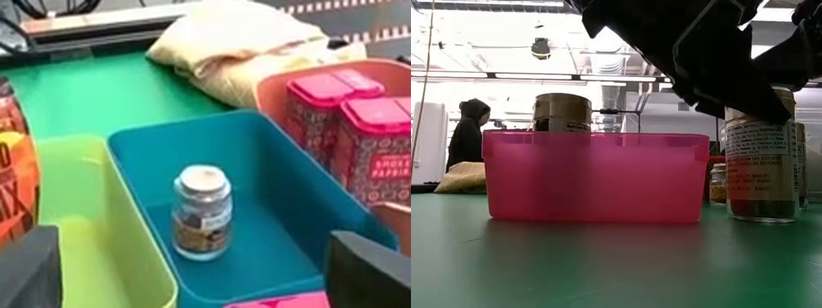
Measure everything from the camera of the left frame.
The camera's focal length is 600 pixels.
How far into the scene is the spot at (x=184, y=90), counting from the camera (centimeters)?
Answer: 64.0cm
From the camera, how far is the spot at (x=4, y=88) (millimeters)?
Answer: 358mm
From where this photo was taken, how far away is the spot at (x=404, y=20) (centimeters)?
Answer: 314.3cm
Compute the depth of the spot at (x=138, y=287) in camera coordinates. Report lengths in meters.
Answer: 0.352m
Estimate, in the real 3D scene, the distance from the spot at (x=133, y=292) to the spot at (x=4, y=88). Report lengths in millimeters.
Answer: 148mm
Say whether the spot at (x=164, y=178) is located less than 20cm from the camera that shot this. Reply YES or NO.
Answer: NO
